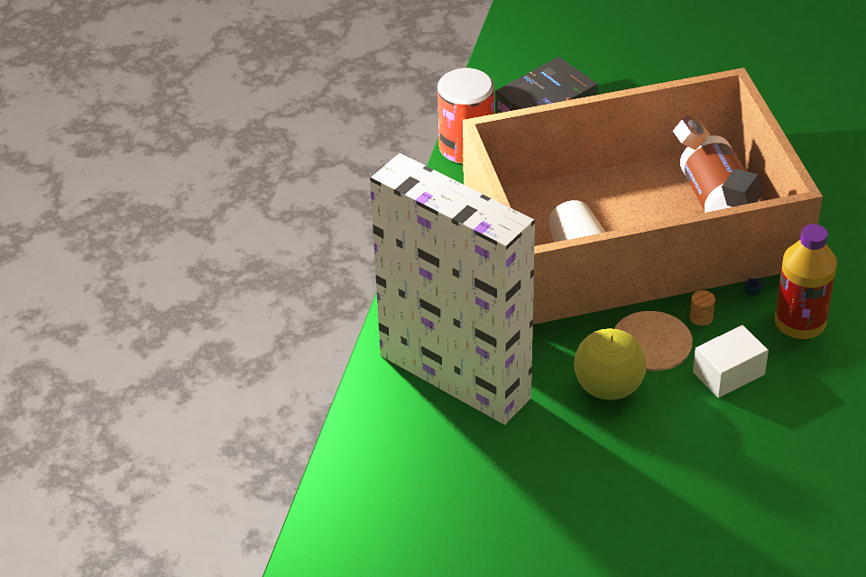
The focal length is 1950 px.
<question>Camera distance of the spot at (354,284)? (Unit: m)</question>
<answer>Maybe 3.74 metres.</answer>
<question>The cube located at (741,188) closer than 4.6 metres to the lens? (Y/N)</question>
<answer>Y</answer>
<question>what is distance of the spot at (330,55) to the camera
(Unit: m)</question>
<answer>It's about 4.25 metres away.</answer>
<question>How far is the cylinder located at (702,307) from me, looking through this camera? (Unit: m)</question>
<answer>Roughly 2.35 metres.</answer>
